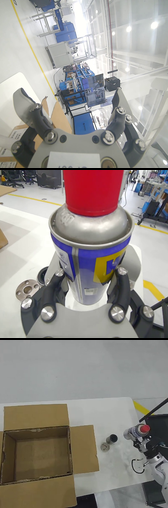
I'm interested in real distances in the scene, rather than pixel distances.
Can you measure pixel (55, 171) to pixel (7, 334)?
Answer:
Approx. 451 centimetres.
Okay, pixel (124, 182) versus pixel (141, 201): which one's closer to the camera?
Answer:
Pixel (124, 182).
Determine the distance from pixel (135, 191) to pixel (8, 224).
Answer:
Approx. 584 centimetres.
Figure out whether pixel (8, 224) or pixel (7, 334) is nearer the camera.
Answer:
Pixel (7, 334).
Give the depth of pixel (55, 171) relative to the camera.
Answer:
Approx. 319 centimetres.
